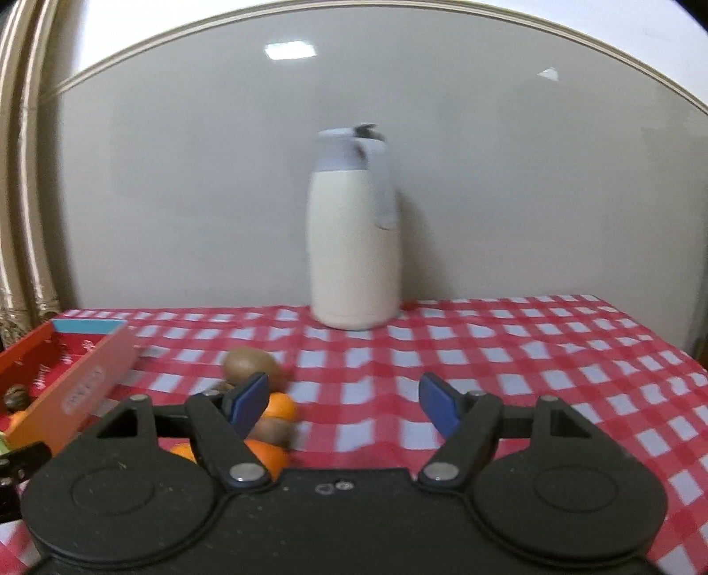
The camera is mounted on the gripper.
Prompt: Which object has the greater depth, the point at 155,326 or the point at 440,294?
Response: the point at 440,294

Prompt: What's the camera depth reading for the point at 283,93? A rough figure will do.
Response: about 46 centimetres

Prompt: Distance from camera to the point at 264,67: does it exceed 70 centimetres? (Y/N)
Response: N

Prompt: Find the distance between the point at 330,78 and the camera. A rough figure will do.
Response: about 45 centimetres

Prompt: What is the distance between the point at 243,151 and the point at 155,326, measured point to point? A rough figure will do.
Response: about 32 centimetres

